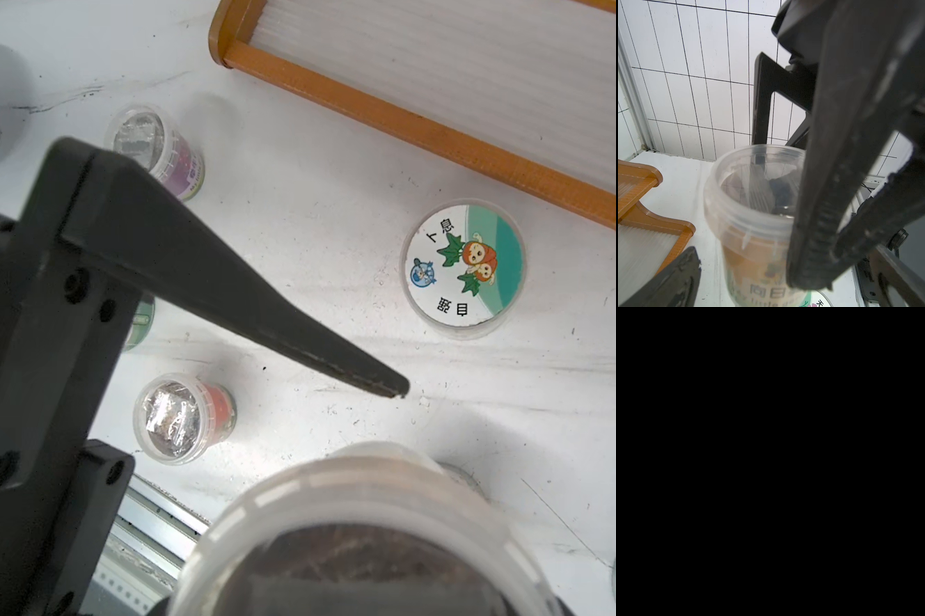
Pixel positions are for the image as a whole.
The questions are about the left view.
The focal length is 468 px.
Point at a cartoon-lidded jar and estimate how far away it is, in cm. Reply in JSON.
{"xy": [461, 267], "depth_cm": 30.6}
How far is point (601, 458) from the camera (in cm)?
36.1
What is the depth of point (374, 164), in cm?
41.1
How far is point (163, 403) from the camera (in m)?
0.385
